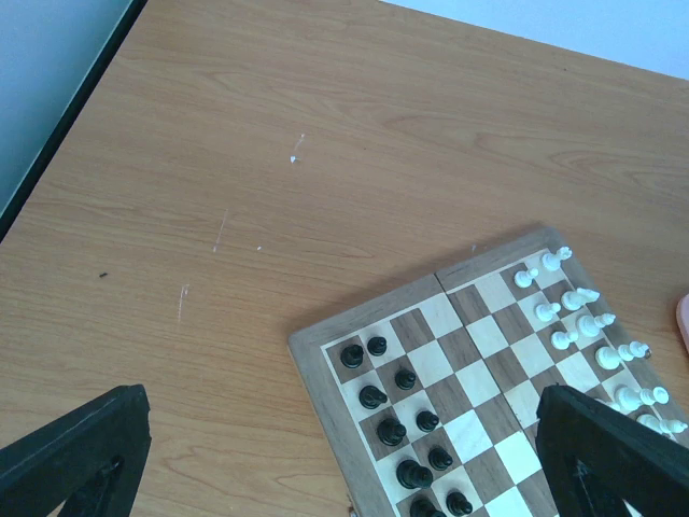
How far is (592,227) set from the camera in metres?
0.455

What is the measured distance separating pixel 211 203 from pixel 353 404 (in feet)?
0.744

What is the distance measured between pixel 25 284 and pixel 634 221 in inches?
23.95

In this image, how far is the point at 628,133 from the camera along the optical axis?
52.2cm

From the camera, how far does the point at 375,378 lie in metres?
0.334

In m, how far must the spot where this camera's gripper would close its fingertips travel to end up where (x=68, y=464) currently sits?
0.053

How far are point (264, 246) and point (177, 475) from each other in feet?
0.650

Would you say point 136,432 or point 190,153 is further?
point 190,153

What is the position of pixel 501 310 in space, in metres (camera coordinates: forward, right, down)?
(0.373, 0.143, 0.044)

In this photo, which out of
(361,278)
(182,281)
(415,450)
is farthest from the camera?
(361,278)

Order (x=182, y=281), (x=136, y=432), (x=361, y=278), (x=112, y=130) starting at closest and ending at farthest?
(x=136, y=432) → (x=182, y=281) → (x=361, y=278) → (x=112, y=130)

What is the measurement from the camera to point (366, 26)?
533 millimetres

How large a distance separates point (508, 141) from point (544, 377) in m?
0.274

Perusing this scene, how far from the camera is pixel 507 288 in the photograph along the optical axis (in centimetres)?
38.3

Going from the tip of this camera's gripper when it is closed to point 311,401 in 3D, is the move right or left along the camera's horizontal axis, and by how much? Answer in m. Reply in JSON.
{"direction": "left", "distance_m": 0.023}

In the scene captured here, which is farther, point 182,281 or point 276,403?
point 182,281

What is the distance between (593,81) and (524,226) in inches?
10.62

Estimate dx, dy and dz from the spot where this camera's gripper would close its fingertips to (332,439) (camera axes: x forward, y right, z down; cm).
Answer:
(21.6, -0.7, 9.9)

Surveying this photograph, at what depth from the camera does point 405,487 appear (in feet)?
0.994

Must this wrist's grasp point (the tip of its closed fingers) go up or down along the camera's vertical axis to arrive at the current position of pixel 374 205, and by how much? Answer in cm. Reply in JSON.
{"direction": "up", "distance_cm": 9.1}

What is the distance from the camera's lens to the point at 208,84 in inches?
18.09

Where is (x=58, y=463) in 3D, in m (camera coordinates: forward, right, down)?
(0.066, -0.044, 0.032)

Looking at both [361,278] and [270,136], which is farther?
[270,136]

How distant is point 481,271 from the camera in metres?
0.386

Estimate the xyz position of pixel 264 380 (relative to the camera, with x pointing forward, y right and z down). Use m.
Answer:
(0.344, -0.062, 0.098)

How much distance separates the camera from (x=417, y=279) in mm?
401

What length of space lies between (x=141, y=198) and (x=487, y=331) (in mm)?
337
